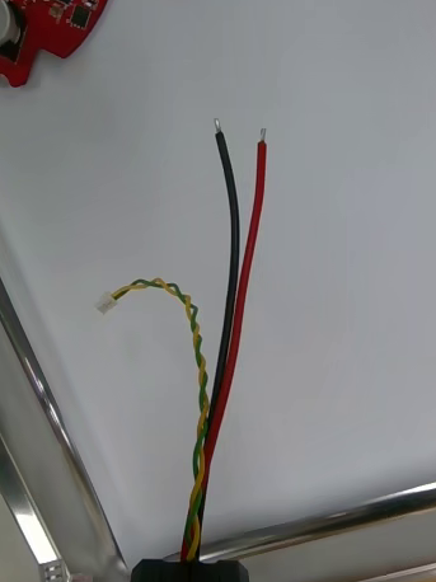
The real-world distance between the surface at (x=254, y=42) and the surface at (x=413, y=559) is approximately 20.0 cm.
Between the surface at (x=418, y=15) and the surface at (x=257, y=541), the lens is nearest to the surface at (x=418, y=15).
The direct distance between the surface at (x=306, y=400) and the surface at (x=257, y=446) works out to 2.9 cm.
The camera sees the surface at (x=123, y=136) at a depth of 19.0 cm.
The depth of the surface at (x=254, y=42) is 18.2 cm.
